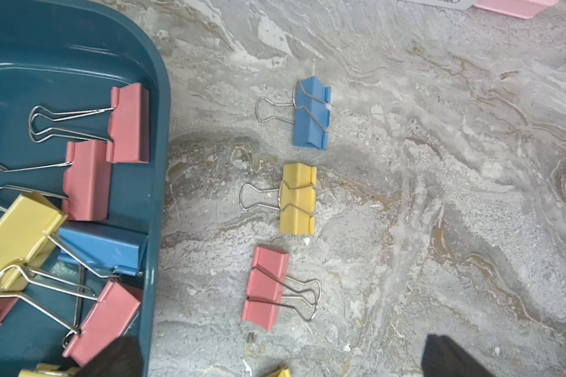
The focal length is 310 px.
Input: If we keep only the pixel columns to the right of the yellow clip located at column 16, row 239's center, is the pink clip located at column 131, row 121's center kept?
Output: Yes.
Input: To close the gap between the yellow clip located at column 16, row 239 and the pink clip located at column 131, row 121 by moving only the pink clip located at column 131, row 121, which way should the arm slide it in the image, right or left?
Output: Left.
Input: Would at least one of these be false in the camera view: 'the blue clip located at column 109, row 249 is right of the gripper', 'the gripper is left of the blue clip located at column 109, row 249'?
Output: Yes.
